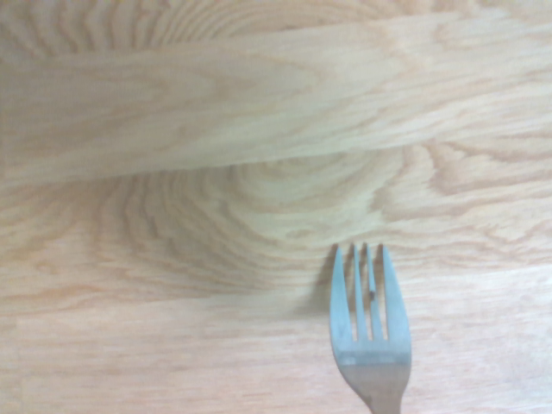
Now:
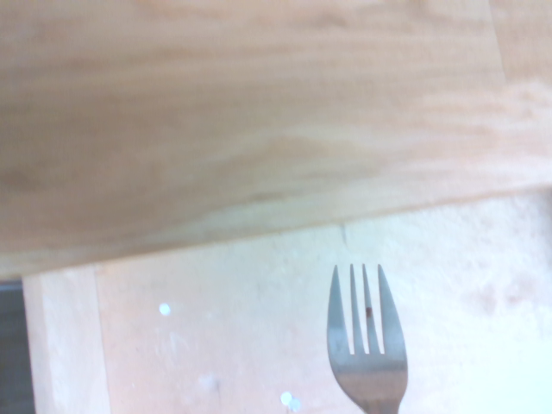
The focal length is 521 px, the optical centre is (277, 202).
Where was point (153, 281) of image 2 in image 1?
out of view
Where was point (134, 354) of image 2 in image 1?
out of view
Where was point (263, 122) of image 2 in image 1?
out of view
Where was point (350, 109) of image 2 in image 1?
out of view
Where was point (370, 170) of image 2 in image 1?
out of view
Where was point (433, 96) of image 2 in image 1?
out of view
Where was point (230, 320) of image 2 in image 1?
out of view
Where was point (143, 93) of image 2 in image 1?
out of view
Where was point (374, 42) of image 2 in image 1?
out of view
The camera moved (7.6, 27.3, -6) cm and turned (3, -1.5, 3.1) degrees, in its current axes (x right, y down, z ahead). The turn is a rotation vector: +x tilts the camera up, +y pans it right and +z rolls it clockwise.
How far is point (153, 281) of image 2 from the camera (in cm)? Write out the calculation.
Match in image 1: out of view, so can't triangulate
Depth ≈ 43.4 cm
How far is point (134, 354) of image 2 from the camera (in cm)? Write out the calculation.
Match in image 1: out of view, so can't triangulate
Depth ≈ 42.8 cm
